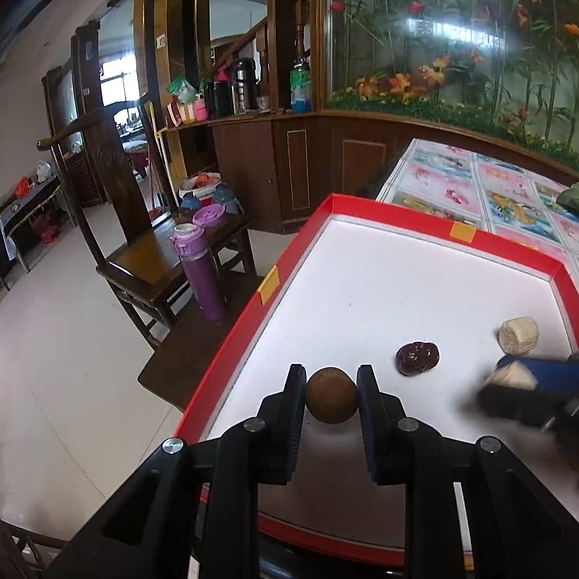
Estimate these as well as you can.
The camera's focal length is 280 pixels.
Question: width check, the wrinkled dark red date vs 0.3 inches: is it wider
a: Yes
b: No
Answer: a

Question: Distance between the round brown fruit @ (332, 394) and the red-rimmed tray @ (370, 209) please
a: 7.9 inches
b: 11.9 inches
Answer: a

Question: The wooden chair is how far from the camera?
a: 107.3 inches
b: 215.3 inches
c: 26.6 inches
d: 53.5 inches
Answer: c

